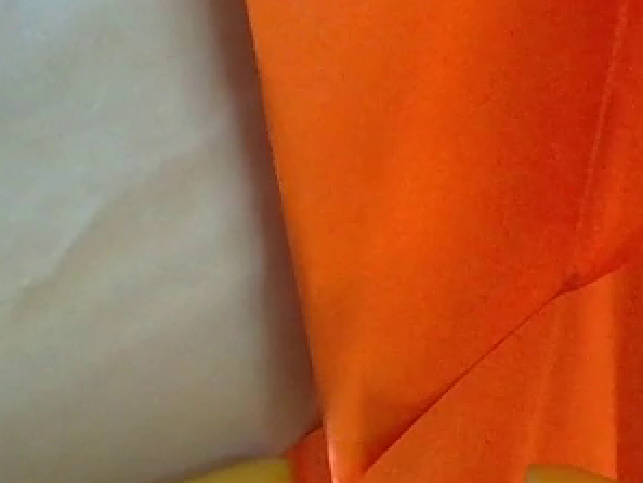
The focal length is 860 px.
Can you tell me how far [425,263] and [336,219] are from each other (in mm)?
14

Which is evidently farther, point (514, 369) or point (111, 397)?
point (514, 369)

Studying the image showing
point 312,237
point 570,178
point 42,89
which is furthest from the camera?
point 570,178

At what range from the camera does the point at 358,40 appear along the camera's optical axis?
0.085m

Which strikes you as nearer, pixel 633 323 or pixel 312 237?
pixel 312 237

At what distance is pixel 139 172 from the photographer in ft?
0.251

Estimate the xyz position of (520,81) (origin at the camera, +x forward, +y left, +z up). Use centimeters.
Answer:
(10.0, -2.4, 1.9)

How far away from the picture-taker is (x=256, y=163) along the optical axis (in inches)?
3.33

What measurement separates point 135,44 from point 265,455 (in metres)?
0.047

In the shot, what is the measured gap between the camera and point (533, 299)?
0.366ft

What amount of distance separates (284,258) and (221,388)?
0.015 meters

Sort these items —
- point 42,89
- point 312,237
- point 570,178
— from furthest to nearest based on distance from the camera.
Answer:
point 570,178
point 312,237
point 42,89

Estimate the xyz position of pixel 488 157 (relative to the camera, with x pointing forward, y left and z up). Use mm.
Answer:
(100, -20, 10)

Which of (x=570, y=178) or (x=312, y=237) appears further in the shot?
(x=570, y=178)

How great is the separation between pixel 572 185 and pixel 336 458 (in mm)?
46

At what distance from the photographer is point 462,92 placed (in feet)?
0.312

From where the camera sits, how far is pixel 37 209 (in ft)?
0.235

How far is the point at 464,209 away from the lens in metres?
0.100

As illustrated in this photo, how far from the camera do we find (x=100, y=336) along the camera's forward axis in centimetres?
7.9

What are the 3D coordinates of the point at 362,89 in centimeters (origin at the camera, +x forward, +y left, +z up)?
(8.7, -0.4, 1.6)

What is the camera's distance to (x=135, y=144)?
0.076 m
